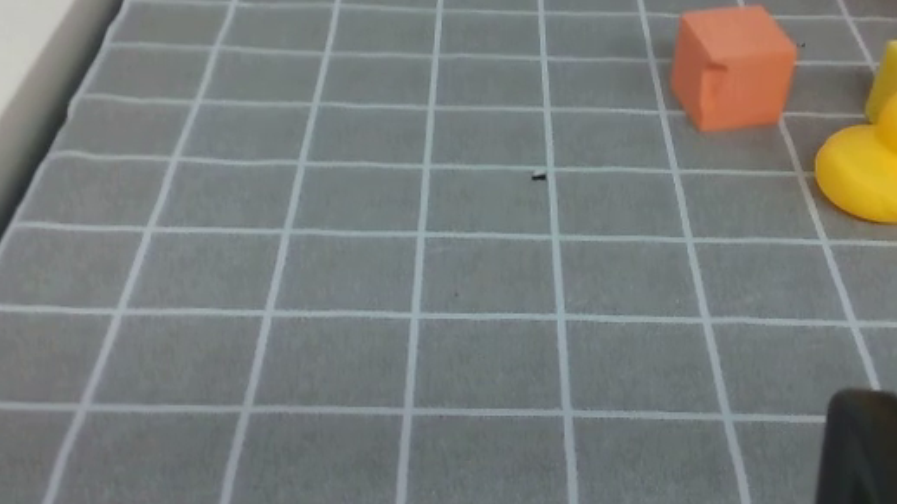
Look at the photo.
> Would the yellow duck have to shift right in the image to move horizontally toward the orange cube seen at (735,56)?
(A) yes
(B) no
(B) no
> If you numbered the orange cube seen at (735,56) and the yellow duck from right to left, which would get number 1: the orange cube seen at (735,56) or the yellow duck?
(A) the orange cube
(B) the yellow duck
(B) the yellow duck
